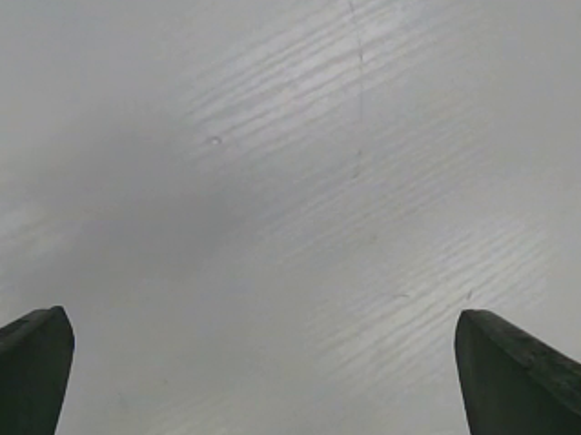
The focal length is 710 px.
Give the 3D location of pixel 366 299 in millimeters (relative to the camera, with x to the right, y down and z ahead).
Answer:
(30, 33, 284)

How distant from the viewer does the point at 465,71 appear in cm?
29.6

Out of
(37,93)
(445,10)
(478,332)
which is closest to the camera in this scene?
(478,332)

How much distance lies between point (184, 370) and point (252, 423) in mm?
34

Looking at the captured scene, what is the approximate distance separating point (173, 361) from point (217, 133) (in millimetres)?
86

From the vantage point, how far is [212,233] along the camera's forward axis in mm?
267

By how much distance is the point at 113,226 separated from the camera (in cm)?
25.7

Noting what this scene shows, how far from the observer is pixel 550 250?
307 mm

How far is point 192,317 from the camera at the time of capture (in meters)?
0.265

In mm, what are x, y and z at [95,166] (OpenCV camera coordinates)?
(-70, -18, 256)

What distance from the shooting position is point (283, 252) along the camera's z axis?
27.5 cm

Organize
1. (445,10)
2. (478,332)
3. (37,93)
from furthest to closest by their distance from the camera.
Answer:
(445,10) → (37,93) → (478,332)

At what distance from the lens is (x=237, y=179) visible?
27.0cm

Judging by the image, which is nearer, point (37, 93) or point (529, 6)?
point (37, 93)

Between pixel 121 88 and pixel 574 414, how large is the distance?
0.681 ft

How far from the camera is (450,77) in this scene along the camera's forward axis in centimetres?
29.4

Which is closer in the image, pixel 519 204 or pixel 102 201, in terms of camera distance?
pixel 102 201

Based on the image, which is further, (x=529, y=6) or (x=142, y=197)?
(x=529, y=6)

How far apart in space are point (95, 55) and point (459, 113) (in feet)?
0.478

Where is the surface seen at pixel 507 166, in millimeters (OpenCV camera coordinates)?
(91, -21, 301)

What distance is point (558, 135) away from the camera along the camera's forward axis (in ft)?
1.011

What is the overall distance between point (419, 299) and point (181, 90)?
0.126 meters
